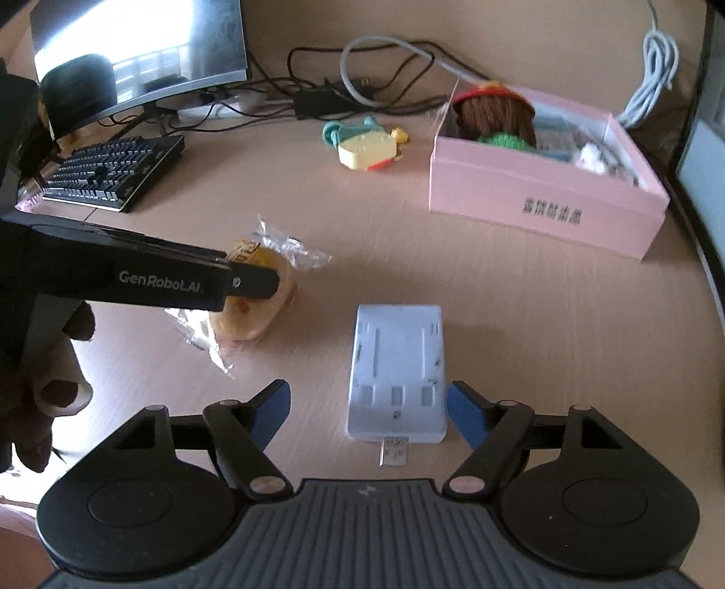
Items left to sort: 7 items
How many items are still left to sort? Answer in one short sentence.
There are 7 items left to sort.
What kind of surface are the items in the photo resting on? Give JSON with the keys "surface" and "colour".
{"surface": "desk or tabletop", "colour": "light brown"}
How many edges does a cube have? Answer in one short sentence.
A cube has 12 edges.
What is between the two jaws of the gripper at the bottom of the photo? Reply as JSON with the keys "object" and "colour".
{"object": "flat block-like item", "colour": "pale bluish white"}
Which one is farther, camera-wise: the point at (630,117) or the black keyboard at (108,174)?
The black keyboard at (108,174) is deeper.
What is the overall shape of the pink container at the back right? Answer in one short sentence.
The pink container is a rectangular box.
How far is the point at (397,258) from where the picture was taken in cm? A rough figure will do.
It's 25 centimeters away.
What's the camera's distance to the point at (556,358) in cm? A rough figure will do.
That's 19 centimeters.
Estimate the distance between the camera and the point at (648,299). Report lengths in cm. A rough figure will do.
Roughly 21 centimeters.
